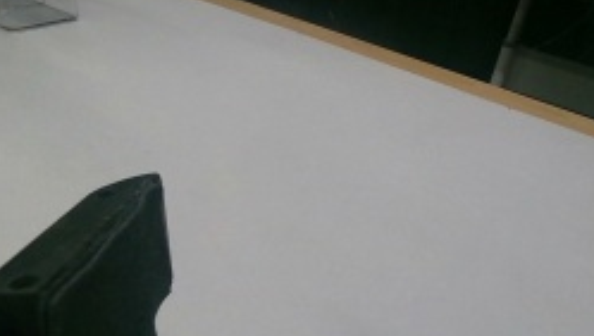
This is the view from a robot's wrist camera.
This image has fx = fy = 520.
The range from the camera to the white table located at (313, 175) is 28 cm.
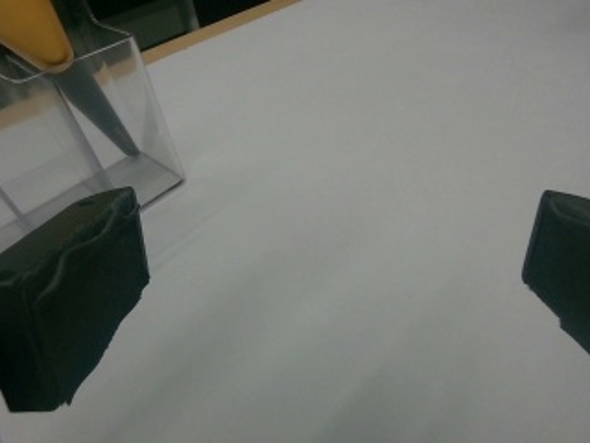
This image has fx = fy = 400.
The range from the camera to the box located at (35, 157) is 18 cm.
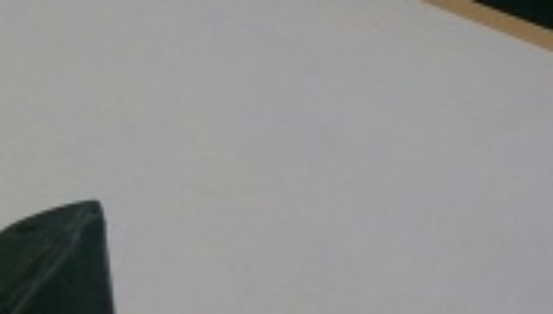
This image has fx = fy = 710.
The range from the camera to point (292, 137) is 28 cm.
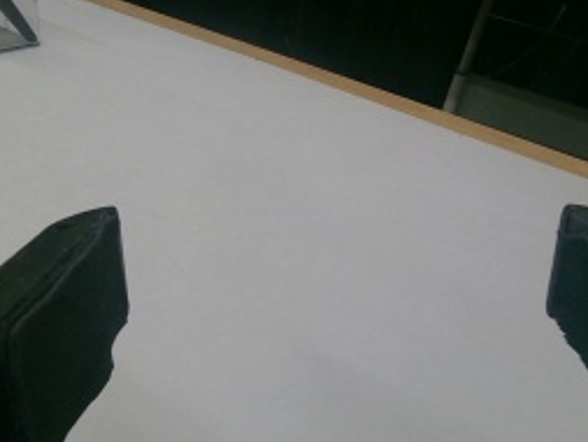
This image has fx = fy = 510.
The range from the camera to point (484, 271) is 26 cm.
